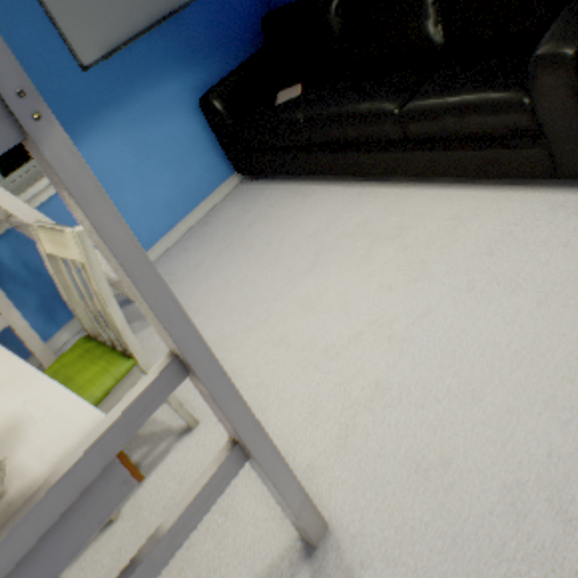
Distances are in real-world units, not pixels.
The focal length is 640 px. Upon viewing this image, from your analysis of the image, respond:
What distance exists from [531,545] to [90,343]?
1.70m

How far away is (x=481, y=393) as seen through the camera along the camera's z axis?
87.2 inches

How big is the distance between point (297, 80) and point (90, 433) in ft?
9.85

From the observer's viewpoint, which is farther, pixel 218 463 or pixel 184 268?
pixel 184 268

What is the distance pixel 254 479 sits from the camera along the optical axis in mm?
2383

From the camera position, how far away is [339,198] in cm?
362

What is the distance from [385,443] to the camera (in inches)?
88.2

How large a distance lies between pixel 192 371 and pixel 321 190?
7.52ft

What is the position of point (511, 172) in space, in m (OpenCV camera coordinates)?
(0.99, -0.53, 2.83)

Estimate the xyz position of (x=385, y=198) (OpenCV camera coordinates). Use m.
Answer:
(0.51, -0.50, 3.40)

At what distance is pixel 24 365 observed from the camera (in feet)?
6.81

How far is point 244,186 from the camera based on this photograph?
4.35 meters

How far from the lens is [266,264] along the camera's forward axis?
3.44 meters

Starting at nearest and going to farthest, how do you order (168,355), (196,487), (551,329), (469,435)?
(168,355), (196,487), (469,435), (551,329)

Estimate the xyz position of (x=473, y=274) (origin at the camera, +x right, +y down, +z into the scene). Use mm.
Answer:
(746, -80, 2655)

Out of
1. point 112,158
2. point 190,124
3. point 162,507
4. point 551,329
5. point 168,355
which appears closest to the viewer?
point 168,355

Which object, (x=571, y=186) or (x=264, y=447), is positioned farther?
(x=571, y=186)

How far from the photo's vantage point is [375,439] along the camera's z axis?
227 centimetres

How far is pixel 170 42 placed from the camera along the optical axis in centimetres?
388

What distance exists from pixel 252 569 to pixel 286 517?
0.18 meters

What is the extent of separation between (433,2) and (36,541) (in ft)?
9.64

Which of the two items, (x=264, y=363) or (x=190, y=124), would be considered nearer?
(x=264, y=363)

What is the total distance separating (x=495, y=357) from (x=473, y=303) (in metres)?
0.30
